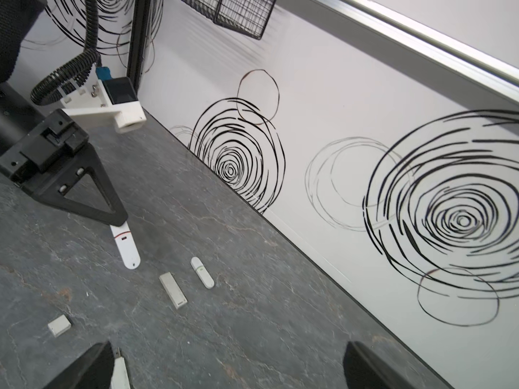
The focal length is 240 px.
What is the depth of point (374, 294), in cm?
55.3
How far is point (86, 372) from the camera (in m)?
0.077
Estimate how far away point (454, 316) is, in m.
0.484
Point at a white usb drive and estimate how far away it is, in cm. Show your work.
Position in the image: (196, 263)
Endpoints: (192, 258), (211, 287)
Size in the image = √((211 - 192)² + (287 - 258)²) = 35 px
Physical size ≈ 5.9 cm
Depth = focal length × physical size / size in the image = 240 × 5.9 / 35 = 40.5 cm
